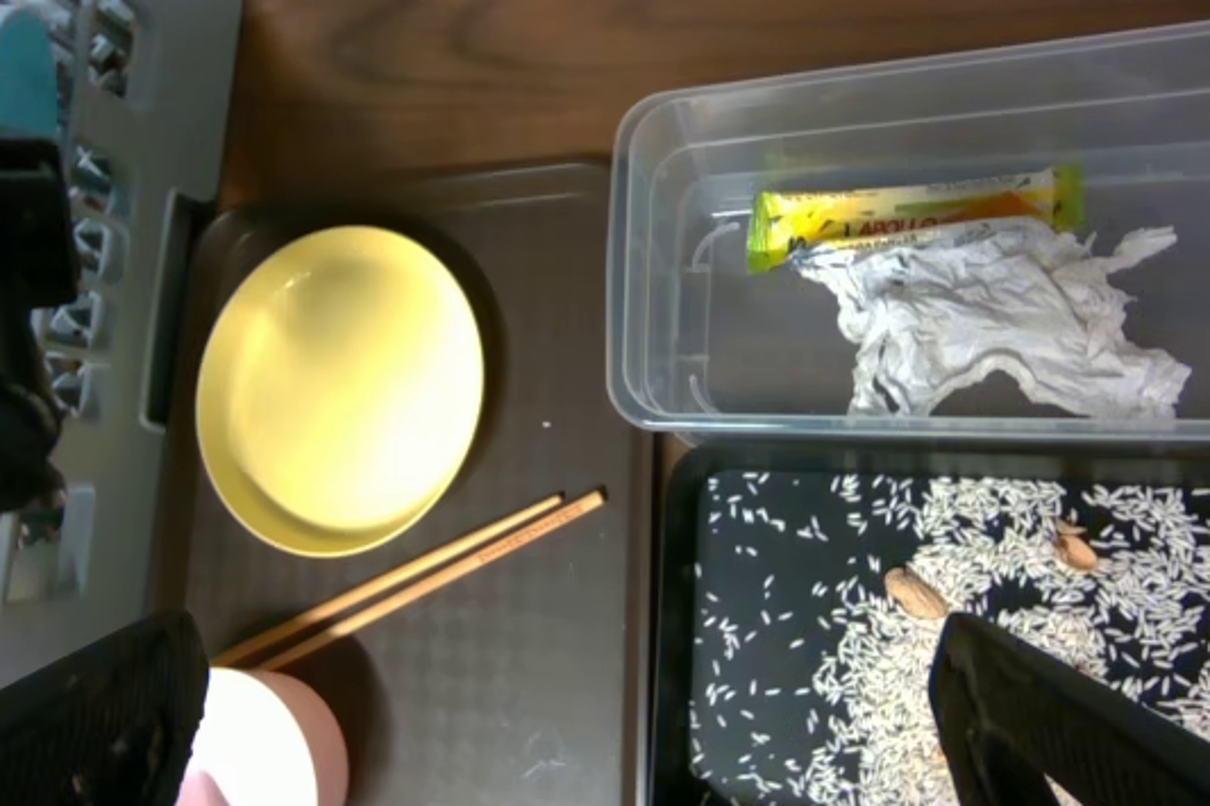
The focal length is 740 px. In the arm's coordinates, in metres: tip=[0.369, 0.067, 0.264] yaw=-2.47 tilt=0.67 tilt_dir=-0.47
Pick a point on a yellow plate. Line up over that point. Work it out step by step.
Yellow plate: at (341, 382)
Where the gripper would land: (740, 575)
Error right in the image ≈ -0.222 m
Error up in the image ≈ 0.103 m
Image right, in the arm's axes = (cos(yaw), sin(yaw)) = (cos(-2.47), sin(-2.47)) = (-0.783, -0.622)
Image up, in the arm's axes = (-sin(yaw), cos(yaw)) = (0.622, -0.783)
Move = error right · image right + error up · image up = -0.222 · (-0.783, -0.622) + 0.103 · (0.622, -0.783) = (0.238, 0.057) m
New position = tip + move = (0.369, 0.067) + (0.238, 0.057) = (0.607, 0.124) m
Length of the move = √(0.238² + 0.057²) = 0.245 m
Already lined up (within 0.02 m)? 0.245 ≥ 0.02, so no
